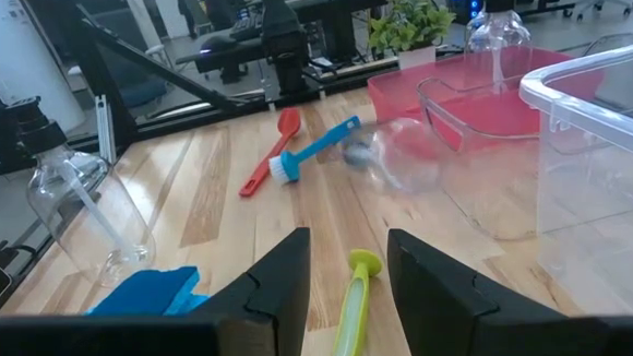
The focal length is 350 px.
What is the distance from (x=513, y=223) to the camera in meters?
0.310

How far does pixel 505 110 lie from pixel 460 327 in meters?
0.462

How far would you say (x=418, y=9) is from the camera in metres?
0.677

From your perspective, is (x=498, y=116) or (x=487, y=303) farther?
(x=498, y=116)

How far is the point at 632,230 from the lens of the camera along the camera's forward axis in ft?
0.667

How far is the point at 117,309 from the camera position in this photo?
0.287 m

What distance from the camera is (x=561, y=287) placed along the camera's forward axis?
256 mm

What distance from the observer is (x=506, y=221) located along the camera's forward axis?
1.027 feet

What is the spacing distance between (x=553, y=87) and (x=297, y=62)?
0.546 metres

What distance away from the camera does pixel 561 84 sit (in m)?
0.236

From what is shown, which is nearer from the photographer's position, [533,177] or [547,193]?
[547,193]

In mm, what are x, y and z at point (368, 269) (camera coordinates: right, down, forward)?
(45, 79, 306)

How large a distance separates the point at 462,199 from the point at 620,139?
0.176 m

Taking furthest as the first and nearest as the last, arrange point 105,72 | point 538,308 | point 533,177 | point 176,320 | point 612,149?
point 105,72 → point 533,177 → point 612,149 → point 538,308 → point 176,320

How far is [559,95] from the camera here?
214mm

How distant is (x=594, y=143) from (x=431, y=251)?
0.182 meters

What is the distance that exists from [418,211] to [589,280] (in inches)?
5.48

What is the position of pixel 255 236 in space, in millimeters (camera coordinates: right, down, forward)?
(-63, 60, 363)

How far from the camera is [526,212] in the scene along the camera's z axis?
319 mm

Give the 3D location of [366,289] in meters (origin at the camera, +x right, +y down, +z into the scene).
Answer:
(0.040, 0.089, 0.281)

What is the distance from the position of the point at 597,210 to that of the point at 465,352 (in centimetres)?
21.9

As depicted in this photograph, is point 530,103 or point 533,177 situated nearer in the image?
point 530,103

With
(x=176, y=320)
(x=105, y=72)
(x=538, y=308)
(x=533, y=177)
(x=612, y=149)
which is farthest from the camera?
(x=105, y=72)
